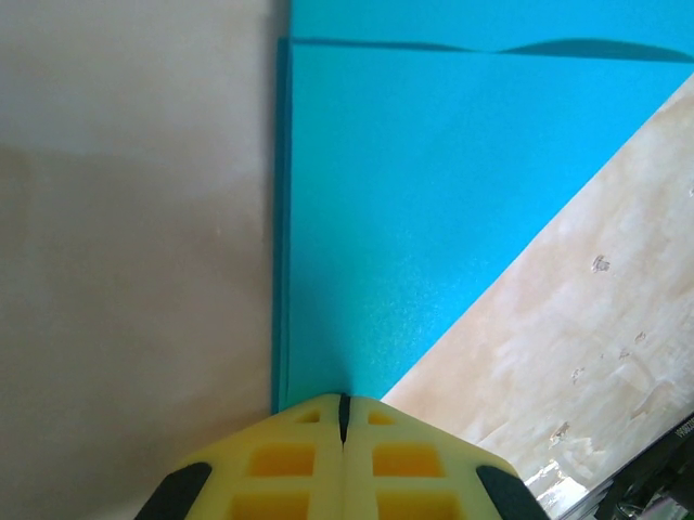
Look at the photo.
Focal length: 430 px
> Depth of the surface at (x=375, y=135) from the viewer? Tell me briefly.
Around 6.6 cm.
> Estimate how far the surface at (x=385, y=352) lies from the surface at (x=569, y=501) in the physical scene. Tell me briefly.
Just about 25.3 cm.
> Range to the surface at (x=569, y=501)? Tell me briefly.
Roughly 26.4 cm.
> Is the surface at (x=238, y=276) nearer to the camera than the surface at (x=385, y=352), or the other way round? Tell me briefly.
The surface at (x=238, y=276), by the look of it.
> Tell me the distance from the viewpoint to the surface at (x=278, y=361). Tell me briefly.
Estimated at 7.9 cm.
> What's the depth to the surface at (x=419, y=78)? Answer in a sentence.
I'd estimate 6.5 cm.
> Give the depth of the surface at (x=553, y=41) relative to the camera. Answer in a sentence.
It's roughly 7.6 cm from the lens.
> Distance between the surface at (x=553, y=41) and the surface at (x=238, y=276) please
Answer in a sentence.
I get 7.0 cm.
